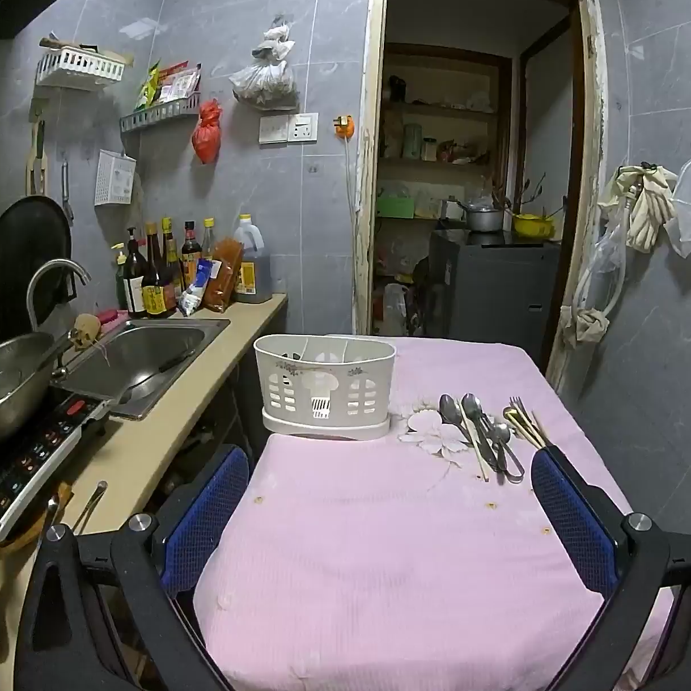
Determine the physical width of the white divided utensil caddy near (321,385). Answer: From the image, the width of the white divided utensil caddy near (321,385) is estimated at 17.7 centimetres.
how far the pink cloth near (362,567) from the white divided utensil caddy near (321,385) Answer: A straight line from the pink cloth near (362,567) to the white divided utensil caddy near (321,385) would be 22.9 centimetres long.
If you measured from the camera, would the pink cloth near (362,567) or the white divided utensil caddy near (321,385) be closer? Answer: Comparing how far the pink cloth near (362,567) and the white divided utensil caddy near (321,385) are from the camera, the nearer is the pink cloth.
